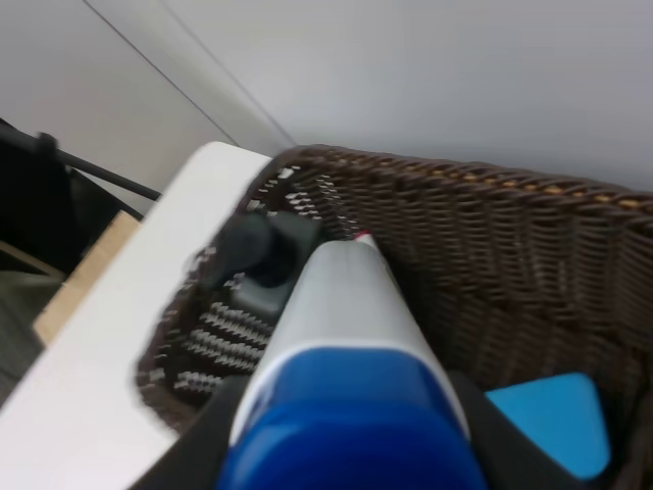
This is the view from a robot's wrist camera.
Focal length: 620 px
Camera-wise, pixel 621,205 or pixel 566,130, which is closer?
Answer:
pixel 621,205
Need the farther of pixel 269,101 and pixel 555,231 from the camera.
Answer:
pixel 269,101
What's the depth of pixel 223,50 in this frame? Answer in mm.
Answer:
525
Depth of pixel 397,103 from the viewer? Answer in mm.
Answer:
431
